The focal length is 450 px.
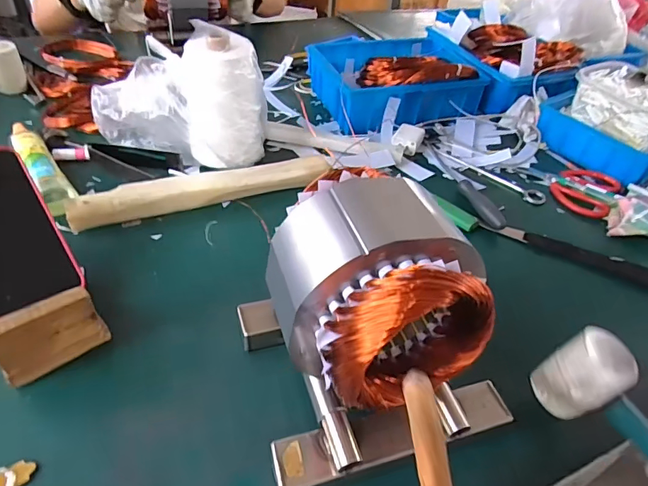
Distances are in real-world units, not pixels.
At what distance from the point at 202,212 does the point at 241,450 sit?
1.024ft

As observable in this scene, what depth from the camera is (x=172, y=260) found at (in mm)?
505

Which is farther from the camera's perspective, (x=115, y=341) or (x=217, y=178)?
(x=217, y=178)

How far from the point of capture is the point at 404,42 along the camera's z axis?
847 mm

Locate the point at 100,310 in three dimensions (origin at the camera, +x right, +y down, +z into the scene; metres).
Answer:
(-0.218, 0.066, 0.442)

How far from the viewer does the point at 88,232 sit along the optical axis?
0.528 meters

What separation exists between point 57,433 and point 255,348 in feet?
0.550

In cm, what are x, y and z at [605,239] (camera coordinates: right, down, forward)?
(37.1, -0.4, 58.4)

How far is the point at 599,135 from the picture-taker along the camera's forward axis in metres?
0.663

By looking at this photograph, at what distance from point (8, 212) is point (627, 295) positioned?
2.175 feet

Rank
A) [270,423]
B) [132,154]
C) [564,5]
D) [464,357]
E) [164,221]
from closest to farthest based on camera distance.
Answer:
1. [464,357]
2. [270,423]
3. [164,221]
4. [132,154]
5. [564,5]

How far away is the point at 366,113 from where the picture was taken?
2.353 feet

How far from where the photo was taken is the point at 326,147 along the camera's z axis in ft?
2.311

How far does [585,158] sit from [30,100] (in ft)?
2.942

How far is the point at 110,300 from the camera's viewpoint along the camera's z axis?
45.4cm

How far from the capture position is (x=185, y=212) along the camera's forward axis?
571mm

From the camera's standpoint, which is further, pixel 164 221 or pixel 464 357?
pixel 164 221

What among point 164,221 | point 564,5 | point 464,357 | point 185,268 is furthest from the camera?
point 564,5

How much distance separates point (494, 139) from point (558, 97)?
0.140 meters

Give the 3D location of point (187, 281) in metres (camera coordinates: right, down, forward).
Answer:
(-0.146, 0.041, 0.483)

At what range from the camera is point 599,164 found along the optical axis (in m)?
0.674

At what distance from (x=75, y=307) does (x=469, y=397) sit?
340 millimetres
